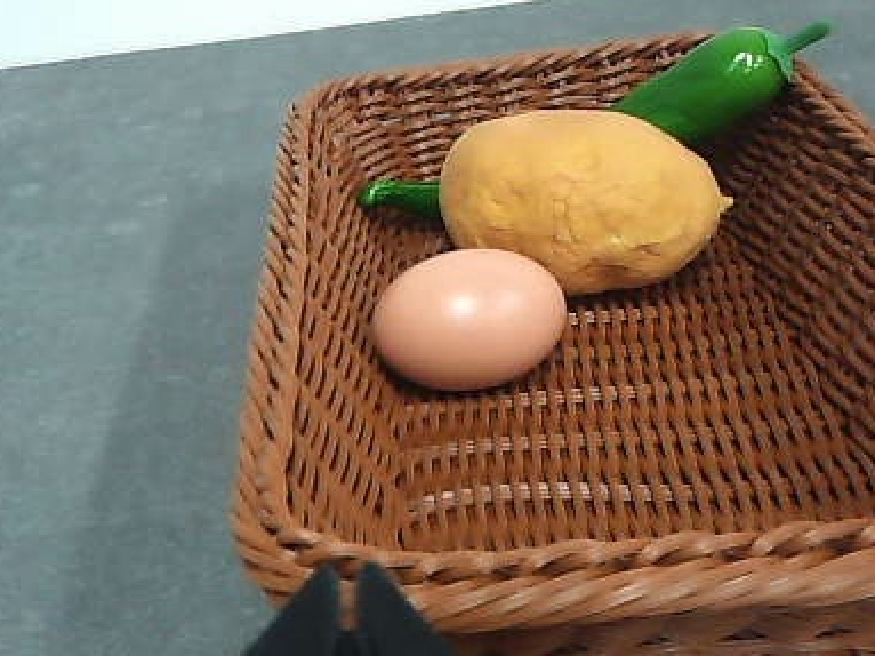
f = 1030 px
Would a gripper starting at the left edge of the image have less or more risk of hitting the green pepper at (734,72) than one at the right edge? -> less
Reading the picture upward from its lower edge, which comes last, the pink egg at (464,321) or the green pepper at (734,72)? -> the green pepper
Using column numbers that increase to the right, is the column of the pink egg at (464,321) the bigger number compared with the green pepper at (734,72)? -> no
